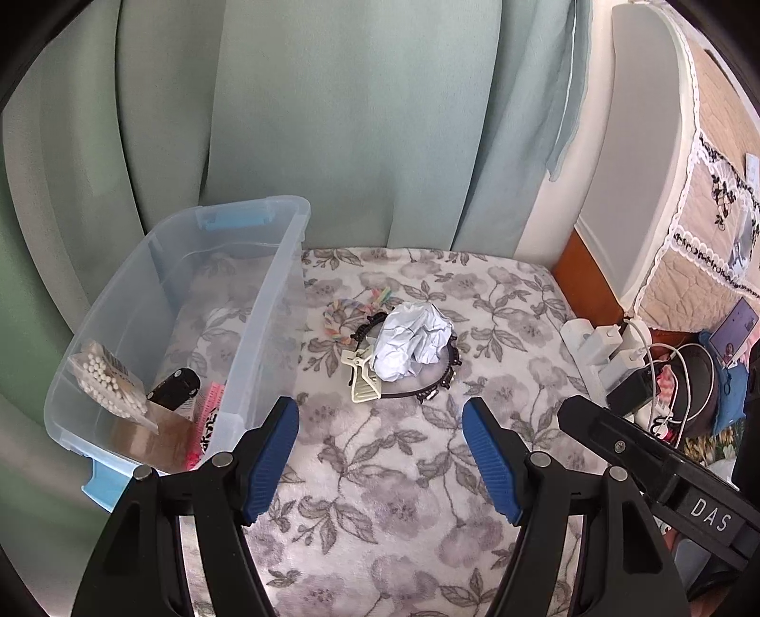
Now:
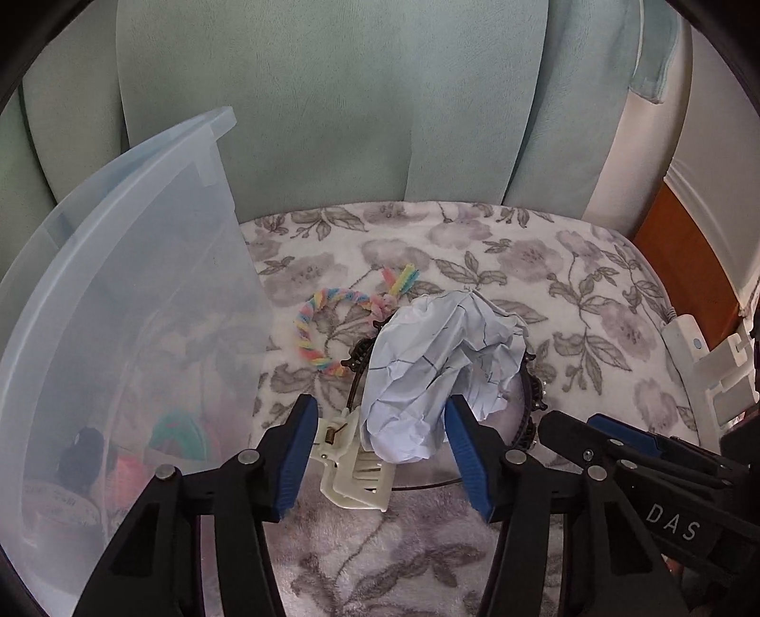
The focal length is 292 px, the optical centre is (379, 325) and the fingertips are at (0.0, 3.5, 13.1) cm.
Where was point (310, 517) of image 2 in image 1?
[331, 414]
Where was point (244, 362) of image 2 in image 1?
[290, 337]
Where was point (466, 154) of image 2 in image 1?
[426, 220]
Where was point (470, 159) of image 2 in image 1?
[429, 223]
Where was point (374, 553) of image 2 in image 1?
[366, 432]
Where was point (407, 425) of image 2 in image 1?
[398, 355]
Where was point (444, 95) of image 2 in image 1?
[416, 182]
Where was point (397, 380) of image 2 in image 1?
[398, 334]
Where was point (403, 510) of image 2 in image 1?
[382, 410]
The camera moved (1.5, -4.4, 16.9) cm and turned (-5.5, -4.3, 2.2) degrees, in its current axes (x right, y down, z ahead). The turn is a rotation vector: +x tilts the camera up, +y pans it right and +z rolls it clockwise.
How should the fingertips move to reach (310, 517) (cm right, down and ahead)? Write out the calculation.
Same point in image 1: (331, 414)
Lens distortion: too large to triangulate
Depth ≈ 14.0 cm
Right of the camera ≈ -4.0 cm
Down from the camera ≈ 11.2 cm
From the fingertips = (right, down, depth) - fingertips = (-4.0, 11.2, 14.0) - (0.0, 3.5, 13.1) = (-4.0, 7.7, 0.9) cm
Is that point where the fingertips would close? no
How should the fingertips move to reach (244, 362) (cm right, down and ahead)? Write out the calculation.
Same point in image 1: (290, 337)
Lens distortion: too large to triangulate
Depth ≈ 17.5 cm
Right of the camera ≈ -8.8 cm
Down from the camera ≈ 2.4 cm
From the fingertips = (right, down, depth) - fingertips = (-8.8, 2.4, 17.5) - (0.0, 3.5, 13.1) = (-8.8, -1.1, 4.4) cm
Is that point where the fingertips would close? no
